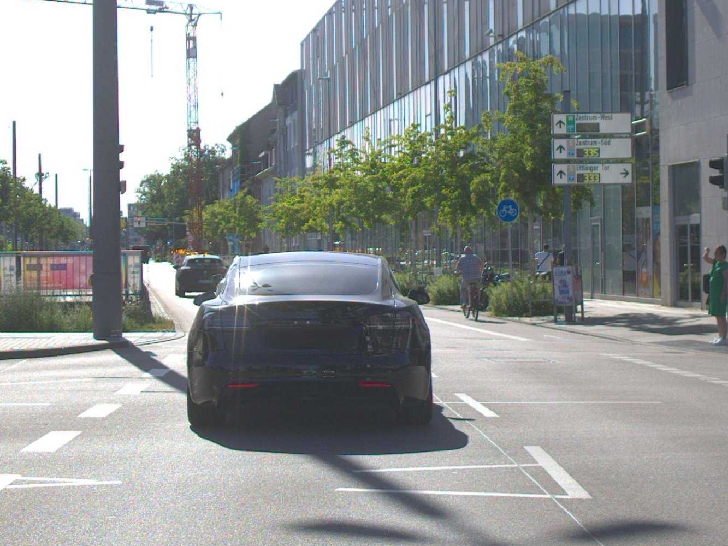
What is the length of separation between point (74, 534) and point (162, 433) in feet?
17.3

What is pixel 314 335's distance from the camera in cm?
1405

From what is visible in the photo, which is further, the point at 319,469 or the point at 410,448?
the point at 410,448

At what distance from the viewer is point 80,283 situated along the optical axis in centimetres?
3750

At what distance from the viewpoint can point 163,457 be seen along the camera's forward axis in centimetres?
1308

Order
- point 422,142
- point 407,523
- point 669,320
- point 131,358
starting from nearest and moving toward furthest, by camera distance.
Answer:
point 407,523 < point 131,358 < point 669,320 < point 422,142

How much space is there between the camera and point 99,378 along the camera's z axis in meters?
21.8

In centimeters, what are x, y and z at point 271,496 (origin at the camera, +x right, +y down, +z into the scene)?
(-54, 130, 1100)

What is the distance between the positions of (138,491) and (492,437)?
157 inches

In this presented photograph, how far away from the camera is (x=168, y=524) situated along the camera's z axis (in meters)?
9.96

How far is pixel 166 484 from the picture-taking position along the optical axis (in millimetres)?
11549

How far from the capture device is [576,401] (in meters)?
18.5

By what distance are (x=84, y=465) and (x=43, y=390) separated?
24.3ft

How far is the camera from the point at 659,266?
50684 mm

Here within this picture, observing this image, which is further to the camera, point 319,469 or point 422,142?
point 422,142

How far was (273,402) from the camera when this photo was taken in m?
14.2

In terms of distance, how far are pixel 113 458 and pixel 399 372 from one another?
2.34m

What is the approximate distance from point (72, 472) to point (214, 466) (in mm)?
968

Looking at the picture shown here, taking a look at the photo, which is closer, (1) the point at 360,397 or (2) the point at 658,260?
(1) the point at 360,397

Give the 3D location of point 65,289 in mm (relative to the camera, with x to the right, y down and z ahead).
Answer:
(-6009, 333, 37474)

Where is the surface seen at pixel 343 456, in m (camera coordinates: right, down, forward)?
(-0.14, 1.28, 13.10)

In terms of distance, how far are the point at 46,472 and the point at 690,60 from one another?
122 feet

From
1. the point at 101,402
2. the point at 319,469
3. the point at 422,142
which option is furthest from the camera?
the point at 422,142
